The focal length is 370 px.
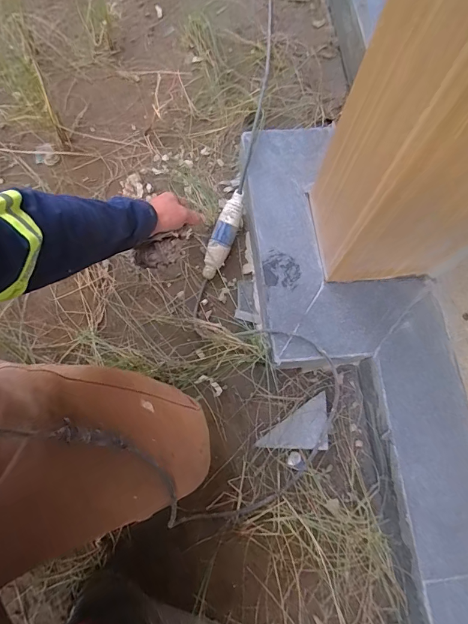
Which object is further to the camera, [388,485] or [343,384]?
[343,384]

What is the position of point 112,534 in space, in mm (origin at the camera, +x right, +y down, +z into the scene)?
(-215, 394, 652)

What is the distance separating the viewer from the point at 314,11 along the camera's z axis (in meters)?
1.080

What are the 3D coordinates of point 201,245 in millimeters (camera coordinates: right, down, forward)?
(-73, -153, 841)

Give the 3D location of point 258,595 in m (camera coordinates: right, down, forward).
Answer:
(0.043, 0.484, 0.630)

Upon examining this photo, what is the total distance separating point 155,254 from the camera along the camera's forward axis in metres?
0.598

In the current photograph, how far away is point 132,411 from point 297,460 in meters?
0.363

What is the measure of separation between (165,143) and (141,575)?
91.3 cm

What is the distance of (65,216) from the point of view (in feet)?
1.308

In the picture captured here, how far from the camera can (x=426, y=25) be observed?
0.366m

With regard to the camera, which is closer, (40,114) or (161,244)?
(161,244)

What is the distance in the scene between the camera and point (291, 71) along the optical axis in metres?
0.970

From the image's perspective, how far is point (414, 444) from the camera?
0.628 m

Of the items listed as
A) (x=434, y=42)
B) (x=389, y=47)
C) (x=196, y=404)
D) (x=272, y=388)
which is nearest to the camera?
(x=434, y=42)

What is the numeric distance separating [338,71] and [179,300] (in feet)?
2.624

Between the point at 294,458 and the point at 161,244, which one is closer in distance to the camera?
the point at 161,244

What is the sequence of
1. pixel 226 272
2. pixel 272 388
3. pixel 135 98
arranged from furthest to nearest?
pixel 135 98, pixel 226 272, pixel 272 388

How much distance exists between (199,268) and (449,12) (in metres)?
0.587

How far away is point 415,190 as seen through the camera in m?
0.459

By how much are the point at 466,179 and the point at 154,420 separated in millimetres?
497

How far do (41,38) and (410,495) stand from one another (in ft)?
4.271

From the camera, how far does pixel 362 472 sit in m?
0.699

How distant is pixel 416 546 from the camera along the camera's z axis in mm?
581
